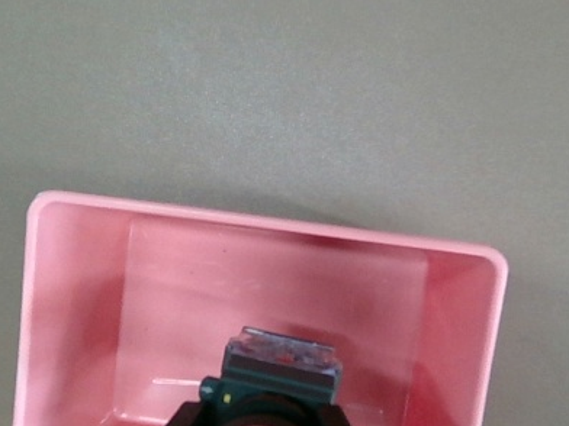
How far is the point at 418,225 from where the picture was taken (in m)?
0.233

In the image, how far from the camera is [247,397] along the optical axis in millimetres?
151

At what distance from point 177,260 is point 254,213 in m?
0.037

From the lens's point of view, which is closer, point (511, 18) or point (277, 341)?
point (277, 341)

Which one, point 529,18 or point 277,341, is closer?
point 277,341

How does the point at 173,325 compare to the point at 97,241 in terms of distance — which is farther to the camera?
the point at 173,325

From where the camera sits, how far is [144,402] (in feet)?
0.789

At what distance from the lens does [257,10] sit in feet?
0.762

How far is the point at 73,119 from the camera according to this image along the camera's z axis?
239 millimetres

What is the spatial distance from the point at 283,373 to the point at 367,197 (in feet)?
0.316

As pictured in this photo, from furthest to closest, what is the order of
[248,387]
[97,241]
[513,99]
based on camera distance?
1. [513,99]
2. [97,241]
3. [248,387]

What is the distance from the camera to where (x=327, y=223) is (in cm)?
23.5

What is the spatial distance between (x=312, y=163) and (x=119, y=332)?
0.356 ft

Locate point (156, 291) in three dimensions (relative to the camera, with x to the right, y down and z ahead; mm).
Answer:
(-54, 33, 237)

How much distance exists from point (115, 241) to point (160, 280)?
0.026m

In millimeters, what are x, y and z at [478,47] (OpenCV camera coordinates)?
(79, -68, 228)

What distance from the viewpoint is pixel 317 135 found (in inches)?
9.18

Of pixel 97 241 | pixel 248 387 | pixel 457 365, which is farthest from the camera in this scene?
pixel 97 241

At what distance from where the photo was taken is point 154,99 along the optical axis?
23.6cm

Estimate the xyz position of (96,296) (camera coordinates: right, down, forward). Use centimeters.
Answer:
(-7.0, 3.1, 21.2)

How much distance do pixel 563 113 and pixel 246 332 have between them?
0.511ft

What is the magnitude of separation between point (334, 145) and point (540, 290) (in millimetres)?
106

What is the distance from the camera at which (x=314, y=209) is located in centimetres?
23.5
